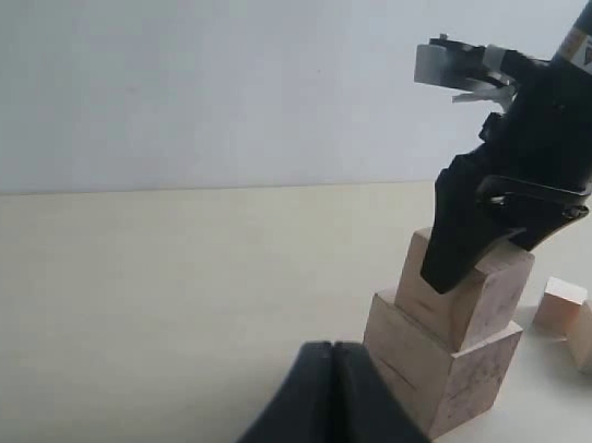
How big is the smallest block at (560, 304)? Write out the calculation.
Physical size: about 5.2 cm
Edge pixels: (551, 331), (569, 283)
Apparent size = sqrt((569 - 551)^2 + (331 - 283)^2) = 51 px
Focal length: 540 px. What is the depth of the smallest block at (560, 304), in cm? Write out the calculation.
Depth = focal length * physical size / apparent size = 540 * 5.2 / 51 = 55.1 cm
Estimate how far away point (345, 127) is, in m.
0.79
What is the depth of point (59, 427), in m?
0.35
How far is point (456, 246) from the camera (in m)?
0.33
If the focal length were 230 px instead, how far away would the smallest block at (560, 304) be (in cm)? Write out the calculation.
Depth = focal length * physical size / apparent size = 230 * 5.2 / 51 = 23.5 cm
